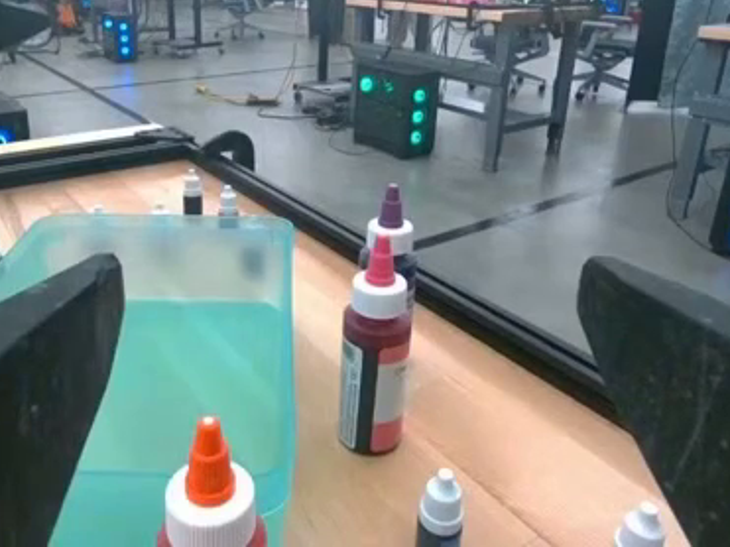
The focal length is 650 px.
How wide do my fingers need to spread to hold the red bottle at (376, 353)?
3.3 cm.
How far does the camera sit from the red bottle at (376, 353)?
31.8 cm.
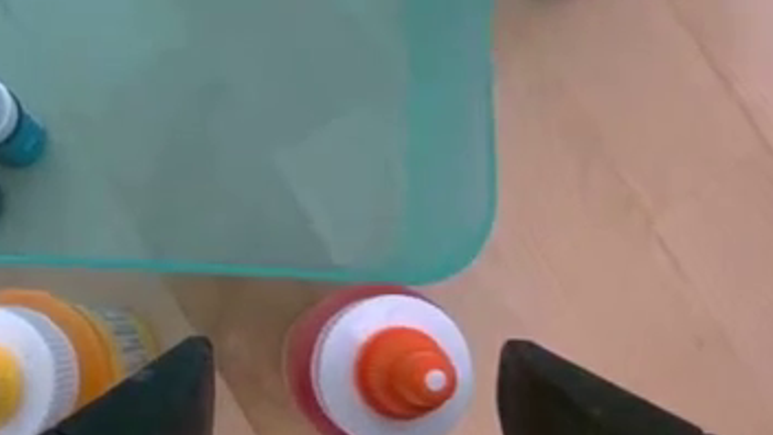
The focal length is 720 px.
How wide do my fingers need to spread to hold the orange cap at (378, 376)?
1.5 cm.
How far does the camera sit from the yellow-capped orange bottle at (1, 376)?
11.4 cm.
